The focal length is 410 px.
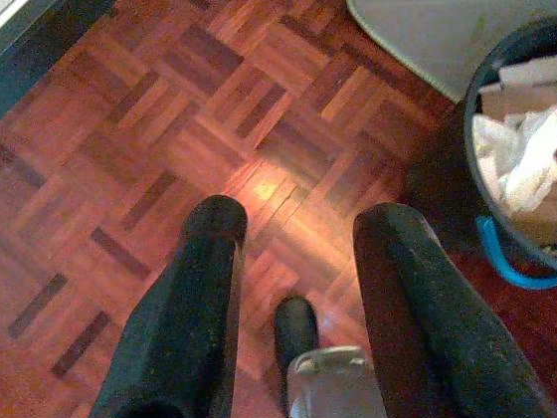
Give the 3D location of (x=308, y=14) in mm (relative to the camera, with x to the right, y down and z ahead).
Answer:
(57, -366, 753)

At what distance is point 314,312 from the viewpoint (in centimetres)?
66.6

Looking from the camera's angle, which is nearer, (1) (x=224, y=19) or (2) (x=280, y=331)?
(2) (x=280, y=331)

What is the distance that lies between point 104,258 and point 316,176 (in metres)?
0.382

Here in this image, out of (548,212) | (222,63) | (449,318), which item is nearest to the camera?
(449,318)

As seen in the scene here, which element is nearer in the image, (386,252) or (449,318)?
(449,318)

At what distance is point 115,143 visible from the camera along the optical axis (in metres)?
0.705

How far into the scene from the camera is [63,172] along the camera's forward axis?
2.271ft

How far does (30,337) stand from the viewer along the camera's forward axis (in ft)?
2.123

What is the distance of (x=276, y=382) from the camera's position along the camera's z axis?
65.1 cm

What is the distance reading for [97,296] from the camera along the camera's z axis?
66.0 centimetres

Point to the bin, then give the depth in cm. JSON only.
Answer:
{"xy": [472, 110], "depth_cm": 43.2}

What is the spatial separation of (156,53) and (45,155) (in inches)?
10.60

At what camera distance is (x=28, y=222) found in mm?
676

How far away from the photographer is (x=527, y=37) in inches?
18.20

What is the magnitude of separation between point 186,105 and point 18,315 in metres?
0.446

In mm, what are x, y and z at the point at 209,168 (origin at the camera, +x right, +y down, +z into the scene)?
(-121, -70, 706)

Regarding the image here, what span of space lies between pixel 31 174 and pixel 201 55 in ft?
1.201
